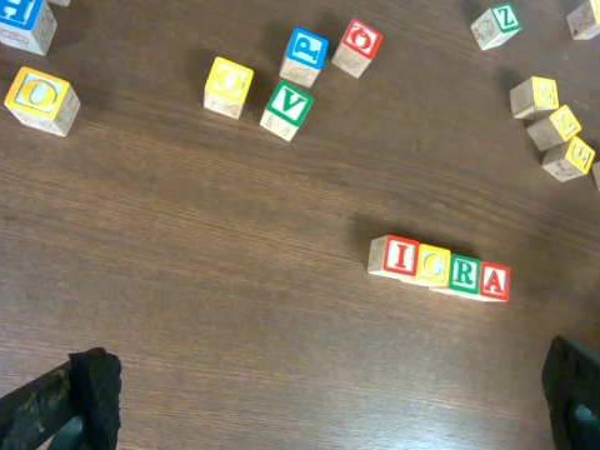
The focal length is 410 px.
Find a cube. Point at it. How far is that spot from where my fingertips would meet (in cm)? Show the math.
Where the fingertips would meet: pixel (315, 369), depth ≈ 9.5 cm
Cube: pixel (41, 101), depth ≈ 26.6 cm
Forward = object depth - fingertip depth = 26.6 - 9.5 = 17.1 cm
Right of the fingertips ≈ -18.2 cm
Down from the fingertips ≈ -11.6 cm
Distance = √(forward² + right² + down²) = √(17.1² + (-18.2)² + (-11.6)²) = 27.5 cm
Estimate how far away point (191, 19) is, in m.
0.339
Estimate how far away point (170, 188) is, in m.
0.311
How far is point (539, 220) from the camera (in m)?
0.412
